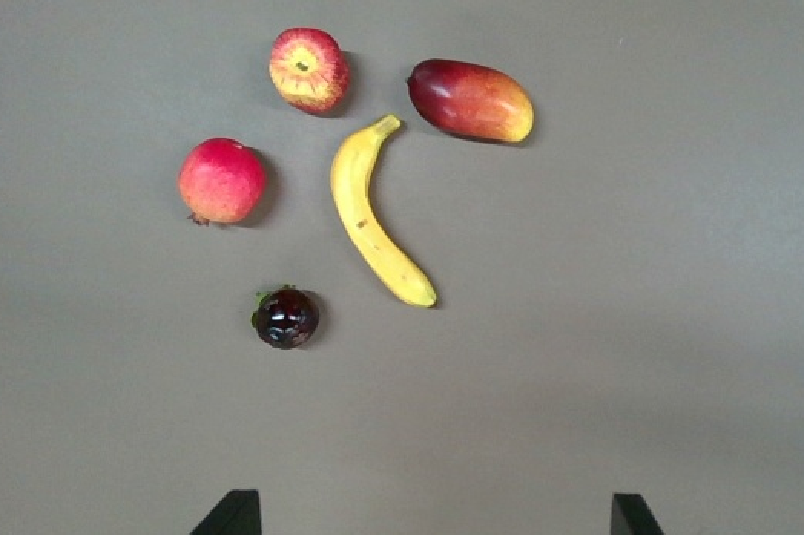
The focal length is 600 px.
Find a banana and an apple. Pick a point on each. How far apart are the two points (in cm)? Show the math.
Banana: pixel (369, 219), depth ~ 57.0 cm
Apple: pixel (310, 71), depth ~ 52.8 cm
Difference in the image plane ~ 13.5 cm
Depth difference = 57.0 - 52.8 = 4.2 cm
Total distance = sqrt(difference in the image plane**2 + depth difference**2) = sqrt(13.5**2 + 4.2**2) = 14.1 cm
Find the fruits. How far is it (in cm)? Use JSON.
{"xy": [287, 319], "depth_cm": 57.3}
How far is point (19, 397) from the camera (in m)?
0.633
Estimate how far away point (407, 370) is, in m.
0.627
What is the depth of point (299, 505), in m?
0.648
